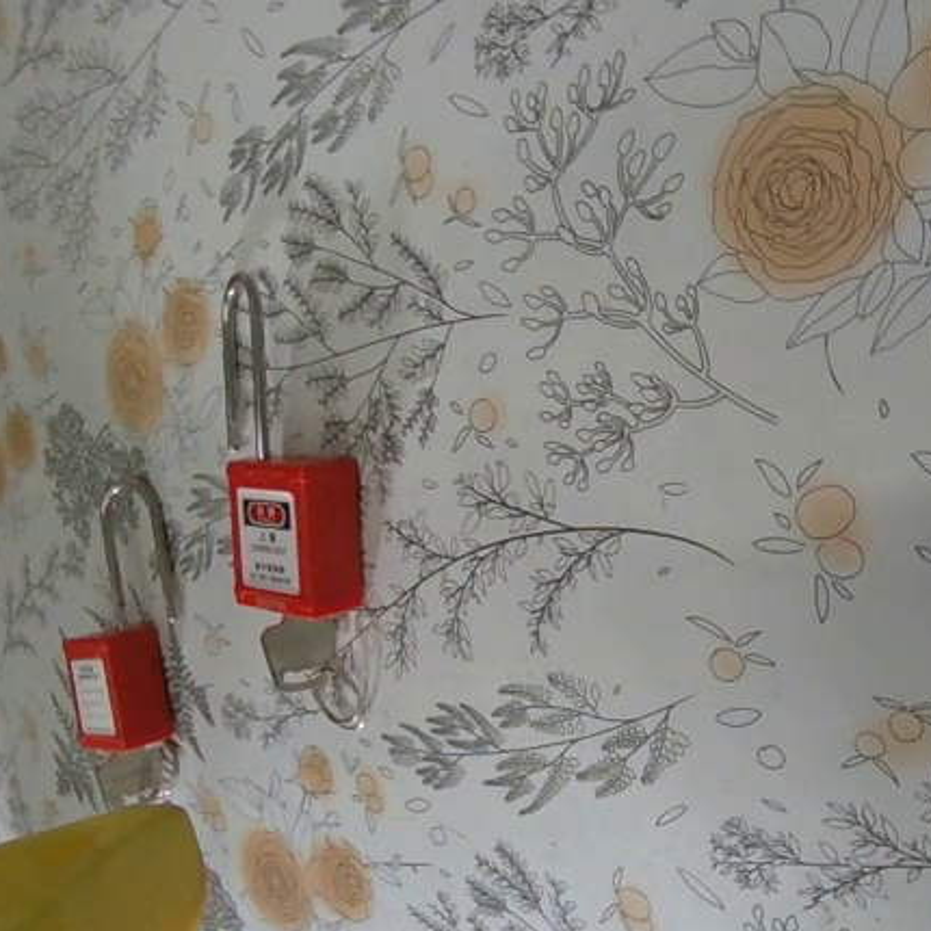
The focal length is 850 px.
[request] In top-left-origin pixel coordinates, would checking whether the y of the padlock at (297,507) exceeds the y of the shackle at (239,293) return true?
(A) no (B) yes
[reply] (B) yes
[request] If you scatter-plot the objects' pixel coordinates on matplotlib's default y-up axes without inverting them, which of the shackle at (239,293) or the padlock at (297,507) is plotted lower?
(A) the shackle (B) the padlock
[reply] (A) the shackle
